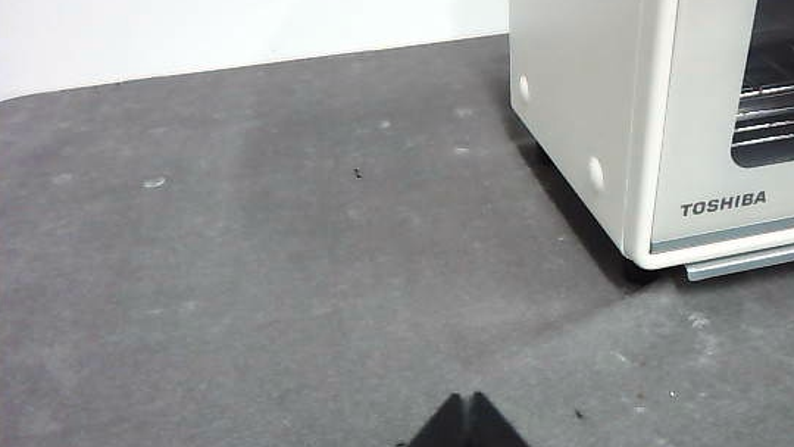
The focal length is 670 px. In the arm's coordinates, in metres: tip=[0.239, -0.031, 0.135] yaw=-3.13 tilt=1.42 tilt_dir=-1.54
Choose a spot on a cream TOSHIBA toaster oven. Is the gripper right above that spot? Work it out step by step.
Cream TOSHIBA toaster oven: at (719, 52)
Where the gripper would land: below the picture
Gap right in the picture ~ 0.096 m
Gap up in the picture ~ 0.167 m
Picture right, in the arm's axes = (cos(yaw), sin(yaw)) = (cos(-3.13), sin(-3.13)) = (-1.000, -0.012)
Picture up, in the arm's axes = (-sin(yaw), cos(yaw)) = (0.012, -1.000)
Move = gap right * picture right + gap up * picture up = 0.096 * (-1.000, -0.012) + 0.167 * (0.012, -1.000) = (-0.094, -0.168) m
Goal = tip + move = (0.239, -0.031) + (-0.094, -0.168) = (0.145, -0.199) m
Length of the move = sqrt((-0.094)**2 + (-0.168)**2) = 0.193 m
Lined up (within 0.02 m)? 0.193 >= 0.02, so no
